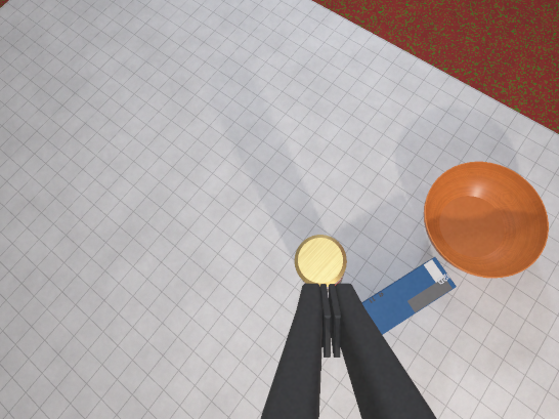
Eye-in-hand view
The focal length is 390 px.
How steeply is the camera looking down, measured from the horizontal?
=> 73 degrees
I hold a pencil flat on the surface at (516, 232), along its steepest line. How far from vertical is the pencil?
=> 45 degrees
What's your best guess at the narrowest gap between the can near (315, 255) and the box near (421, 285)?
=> 3.0 centimetres
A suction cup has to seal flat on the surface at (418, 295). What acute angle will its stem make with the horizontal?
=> 90 degrees
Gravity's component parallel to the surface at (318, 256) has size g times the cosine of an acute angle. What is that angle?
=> 90 degrees
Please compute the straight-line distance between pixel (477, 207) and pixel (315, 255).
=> 26.5 centimetres
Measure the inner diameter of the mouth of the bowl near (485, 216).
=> 14.2 centimetres
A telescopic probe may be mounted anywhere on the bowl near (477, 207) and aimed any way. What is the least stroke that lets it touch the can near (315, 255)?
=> 11.0 centimetres
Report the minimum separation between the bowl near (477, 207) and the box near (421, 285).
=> 0.9 centimetres
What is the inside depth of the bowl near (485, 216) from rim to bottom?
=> 4.9 centimetres
